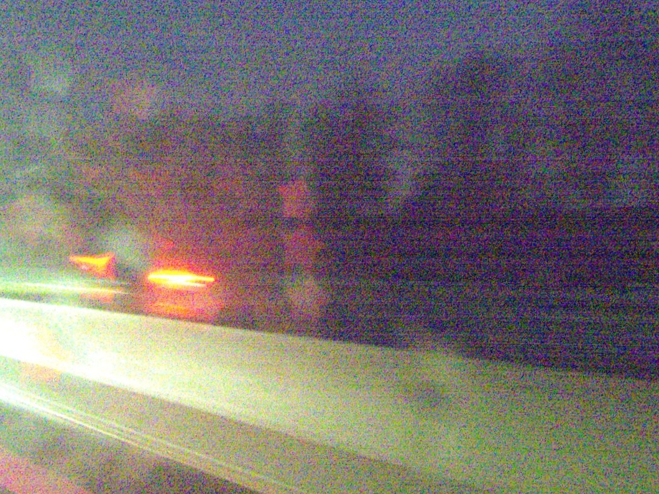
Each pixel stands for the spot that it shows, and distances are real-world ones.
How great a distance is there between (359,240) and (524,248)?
13.7 metres

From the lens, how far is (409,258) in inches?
1600

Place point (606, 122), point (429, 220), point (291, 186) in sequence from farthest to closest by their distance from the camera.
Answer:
point (291, 186)
point (429, 220)
point (606, 122)

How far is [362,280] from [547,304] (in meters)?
14.2

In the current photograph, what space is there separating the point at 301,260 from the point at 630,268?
2443cm

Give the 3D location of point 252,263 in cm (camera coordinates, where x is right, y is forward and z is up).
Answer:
(-635, 5123, -128)

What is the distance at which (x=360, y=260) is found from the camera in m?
44.1

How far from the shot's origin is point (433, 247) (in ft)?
135

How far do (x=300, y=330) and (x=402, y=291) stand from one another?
1979 cm

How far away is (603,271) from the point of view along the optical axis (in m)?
31.4

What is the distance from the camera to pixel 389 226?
4646 centimetres

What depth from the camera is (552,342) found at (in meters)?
14.5

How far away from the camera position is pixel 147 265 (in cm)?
6009

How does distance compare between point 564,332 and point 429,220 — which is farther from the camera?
point 429,220

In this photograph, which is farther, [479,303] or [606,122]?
[606,122]

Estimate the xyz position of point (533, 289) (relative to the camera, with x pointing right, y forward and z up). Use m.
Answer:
(9.96, 30.34, -2.02)

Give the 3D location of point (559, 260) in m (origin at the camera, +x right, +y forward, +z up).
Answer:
(12.89, 34.69, -0.74)

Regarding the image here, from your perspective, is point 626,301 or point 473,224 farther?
point 473,224

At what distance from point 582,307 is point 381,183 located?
68.8ft

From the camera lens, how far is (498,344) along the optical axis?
14.2 meters

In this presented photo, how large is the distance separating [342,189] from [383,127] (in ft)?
21.1

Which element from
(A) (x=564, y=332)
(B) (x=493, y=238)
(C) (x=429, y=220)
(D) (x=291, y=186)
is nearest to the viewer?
(A) (x=564, y=332)

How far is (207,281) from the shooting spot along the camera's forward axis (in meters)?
25.7
